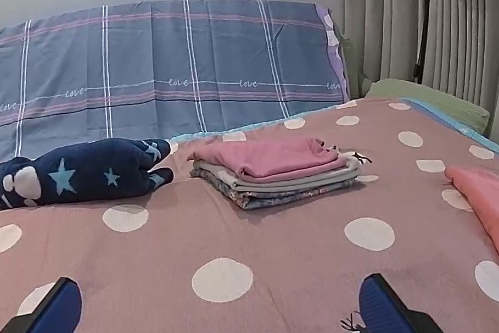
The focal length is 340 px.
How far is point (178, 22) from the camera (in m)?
1.151
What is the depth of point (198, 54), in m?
1.154
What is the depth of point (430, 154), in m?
0.669
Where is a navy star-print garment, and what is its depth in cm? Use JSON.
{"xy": [112, 168], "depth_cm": 50.1}
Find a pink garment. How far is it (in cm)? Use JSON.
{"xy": [255, 161], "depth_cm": 51.5}
